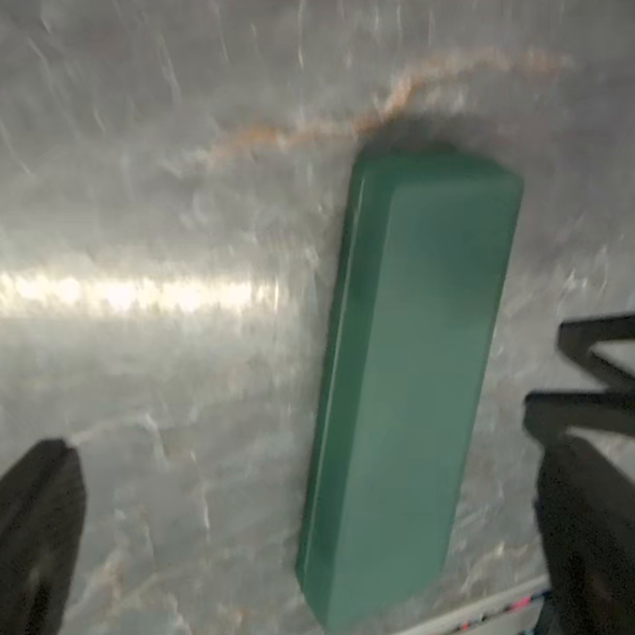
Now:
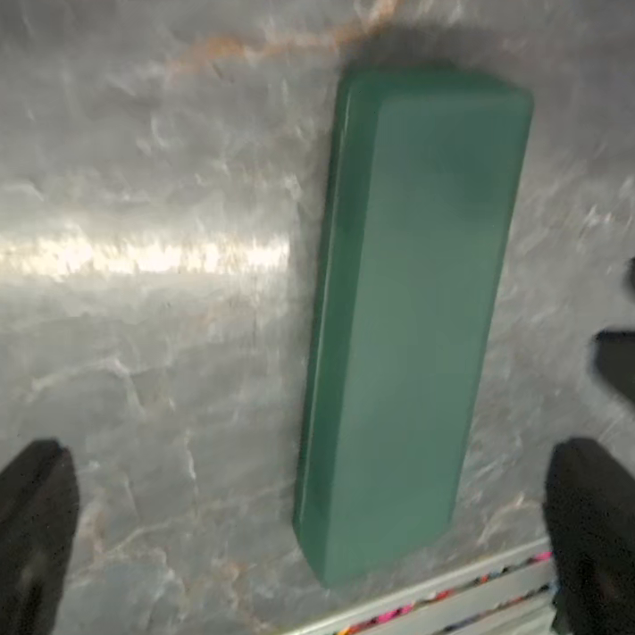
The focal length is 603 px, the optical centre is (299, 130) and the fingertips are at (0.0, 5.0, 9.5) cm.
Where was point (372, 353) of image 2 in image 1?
[378, 409]
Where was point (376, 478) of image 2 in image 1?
[375, 526]
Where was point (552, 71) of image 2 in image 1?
[539, 152]
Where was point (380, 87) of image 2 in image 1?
[393, 172]
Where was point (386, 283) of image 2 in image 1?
[391, 343]
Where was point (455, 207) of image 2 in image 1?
[453, 276]
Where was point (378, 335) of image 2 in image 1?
[384, 393]
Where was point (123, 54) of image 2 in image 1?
[175, 142]
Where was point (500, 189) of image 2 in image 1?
[493, 259]
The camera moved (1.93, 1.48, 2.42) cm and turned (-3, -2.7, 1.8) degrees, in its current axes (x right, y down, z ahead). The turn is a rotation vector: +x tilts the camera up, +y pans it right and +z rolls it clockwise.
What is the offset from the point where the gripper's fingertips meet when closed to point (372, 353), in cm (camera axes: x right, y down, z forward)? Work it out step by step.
Match in image 1: (378, 409)
Lens distortion: small
Without the rotation = (378, 409) rotated by (3, 2.7, -1.8) degrees = (413, 370)
Disparity in x = 413 − 372 = 41 px
Pixels from centre = 413 − 299 = 114 px
Depth = (focal length × move right − pixels from centre × move ahead) / disparity = (603 × 1.93 − 114 × 2.42) / 41 = (1163.79 − 275.88) / 41 = 887.91 / 41 = 21.7 cm
Right of the camera ≈ 2.6 cm
Down from the camera ≈ 7.5 cm
From the fingertips = (right, down, depth) − fingertips = (2.6, 7.5, 21.7) − (0.0, 5.0, 9.5) = (2.6, 2.5, 12.2) cm
If I closed now, would that point be between the fingertips? no
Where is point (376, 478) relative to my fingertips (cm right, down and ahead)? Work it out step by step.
Match in image 1: (375, 526)
Lens distortion: small
Without the rotation = (375, 526) rotated by (3, 2.7, -1.8) degrees = (413, 482)
Disparity in x = 413 − 376 = 37 px
Pixels from centre = 413 − 299 = 114 px
Depth = (focal length × move right − pixels from centre × move ahead) / disparity = (603 × 1.93 − 114 × 2.42) / 37 = (1163.79 − 275.88) / 37 = 887.91 / 37 = 24.0 cm
Right of the camera ≈ 3.1 cm
Down from the camera ≈ 13.0 cm
From the fingertips = (right, down, depth) − fingertips = (3.1, 13.0, 24.0) − (0.0, 5.0, 9.5) = (3.1, 8.0, 14.5) cm
If I closed now, would that point be between the fingertips? no
